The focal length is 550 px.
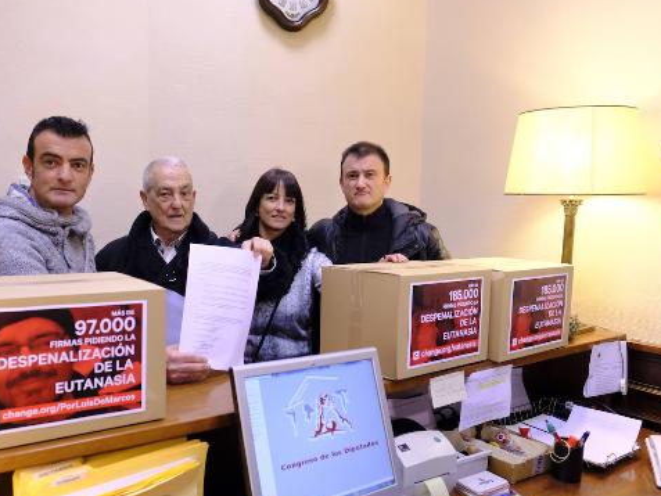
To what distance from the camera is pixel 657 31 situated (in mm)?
1782

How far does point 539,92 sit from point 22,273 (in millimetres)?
1868

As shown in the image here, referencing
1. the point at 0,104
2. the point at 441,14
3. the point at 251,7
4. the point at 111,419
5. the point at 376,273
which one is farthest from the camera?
the point at 441,14

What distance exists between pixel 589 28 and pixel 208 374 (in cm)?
176

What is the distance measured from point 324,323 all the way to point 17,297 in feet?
2.31

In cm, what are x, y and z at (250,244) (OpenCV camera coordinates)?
(-18, -1, 122)

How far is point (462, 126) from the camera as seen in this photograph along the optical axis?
246 centimetres

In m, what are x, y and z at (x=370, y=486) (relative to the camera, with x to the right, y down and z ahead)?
(0.07, 0.45, 1.03)

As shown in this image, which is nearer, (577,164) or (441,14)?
(577,164)

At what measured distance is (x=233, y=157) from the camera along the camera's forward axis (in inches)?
83.7

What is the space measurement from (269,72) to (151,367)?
5.40 ft

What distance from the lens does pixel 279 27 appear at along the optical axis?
2202mm

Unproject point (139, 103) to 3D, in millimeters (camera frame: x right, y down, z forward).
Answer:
(-674, -510, 1879)

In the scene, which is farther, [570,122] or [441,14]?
[441,14]

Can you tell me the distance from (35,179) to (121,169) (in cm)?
55

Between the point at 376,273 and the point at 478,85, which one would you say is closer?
the point at 376,273

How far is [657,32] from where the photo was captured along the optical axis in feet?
5.85

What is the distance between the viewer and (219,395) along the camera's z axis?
1.00m

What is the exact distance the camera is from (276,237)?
1.69 meters

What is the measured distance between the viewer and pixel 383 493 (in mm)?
1043

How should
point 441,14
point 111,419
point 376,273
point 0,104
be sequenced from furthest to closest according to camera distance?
point 441,14 → point 0,104 → point 376,273 → point 111,419

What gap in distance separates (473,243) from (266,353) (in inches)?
50.5

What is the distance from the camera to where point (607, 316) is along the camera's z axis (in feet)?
6.32
